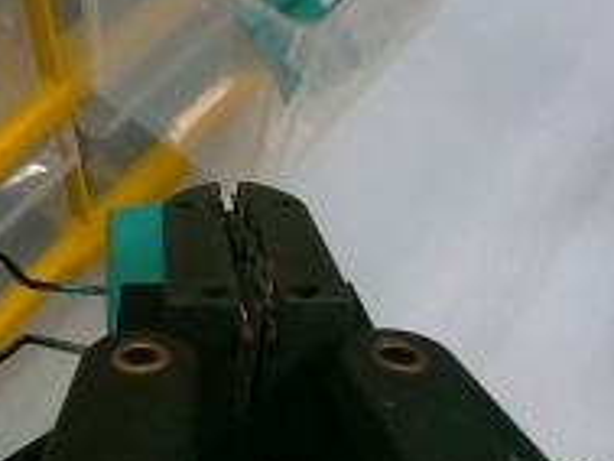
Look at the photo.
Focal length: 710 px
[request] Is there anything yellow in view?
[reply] Yes, the yellow bars.
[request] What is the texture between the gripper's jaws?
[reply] The inner edges of the jaws look rough and uneven.
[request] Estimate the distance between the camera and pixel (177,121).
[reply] 21.4 cm.
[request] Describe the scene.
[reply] A dark gripper with its jaws nearly closed is seen over a pale white surface. A teal object with black wire-like loops is beside the gripper on the left. Behind it are clear plastic and yellow bars, with another teal item near the top.
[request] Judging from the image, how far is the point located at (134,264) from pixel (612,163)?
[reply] 35.6 cm.
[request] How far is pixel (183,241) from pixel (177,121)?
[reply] 12.6 cm.
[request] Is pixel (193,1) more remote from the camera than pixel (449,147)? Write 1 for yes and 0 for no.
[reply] 0
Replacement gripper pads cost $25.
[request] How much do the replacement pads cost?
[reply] $25
